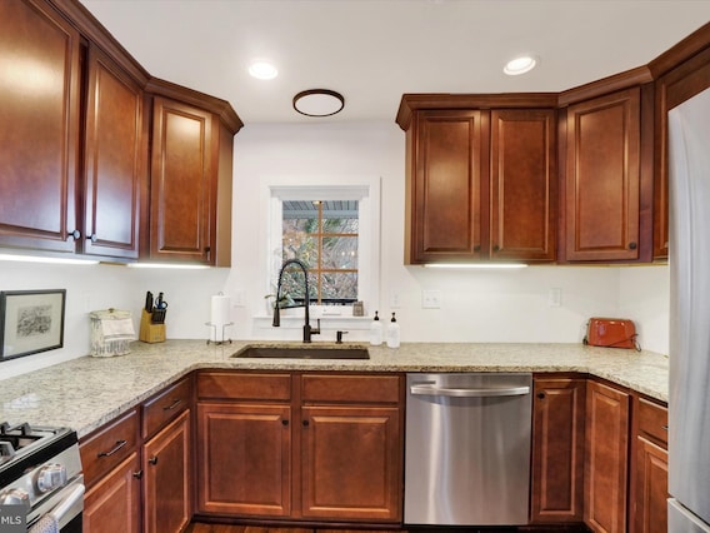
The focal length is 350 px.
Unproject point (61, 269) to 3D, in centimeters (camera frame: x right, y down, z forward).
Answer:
(-149, 2, 173)

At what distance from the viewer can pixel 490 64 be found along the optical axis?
1824 mm

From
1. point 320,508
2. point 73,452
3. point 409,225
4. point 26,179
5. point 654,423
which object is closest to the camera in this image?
point 73,452

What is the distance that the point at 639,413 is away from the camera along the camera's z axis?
5.19ft

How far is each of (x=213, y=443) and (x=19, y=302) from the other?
1118mm

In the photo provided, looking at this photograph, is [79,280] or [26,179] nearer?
[26,179]

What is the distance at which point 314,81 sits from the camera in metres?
1.95

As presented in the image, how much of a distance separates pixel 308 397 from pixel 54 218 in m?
1.37

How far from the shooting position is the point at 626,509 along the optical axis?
163 centimetres

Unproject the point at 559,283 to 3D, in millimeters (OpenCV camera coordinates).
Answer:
(1387, 115, 2464)

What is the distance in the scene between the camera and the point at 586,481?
185 centimetres

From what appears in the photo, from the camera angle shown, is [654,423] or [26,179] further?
[654,423]

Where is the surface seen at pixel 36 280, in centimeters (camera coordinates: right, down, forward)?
(-149, 7, 159)

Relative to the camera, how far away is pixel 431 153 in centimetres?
217

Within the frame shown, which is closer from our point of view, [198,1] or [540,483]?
[198,1]

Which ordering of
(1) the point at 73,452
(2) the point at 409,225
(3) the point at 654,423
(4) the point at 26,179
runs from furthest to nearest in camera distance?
(2) the point at 409,225 → (3) the point at 654,423 → (4) the point at 26,179 → (1) the point at 73,452

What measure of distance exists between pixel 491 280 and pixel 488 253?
1.25 feet

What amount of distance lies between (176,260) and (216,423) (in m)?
0.93

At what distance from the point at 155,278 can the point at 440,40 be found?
7.31 feet

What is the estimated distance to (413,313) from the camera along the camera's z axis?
2.46 meters

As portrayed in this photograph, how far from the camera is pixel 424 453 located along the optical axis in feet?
6.04

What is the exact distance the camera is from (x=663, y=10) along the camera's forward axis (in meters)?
1.48

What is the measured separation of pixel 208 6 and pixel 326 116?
106cm
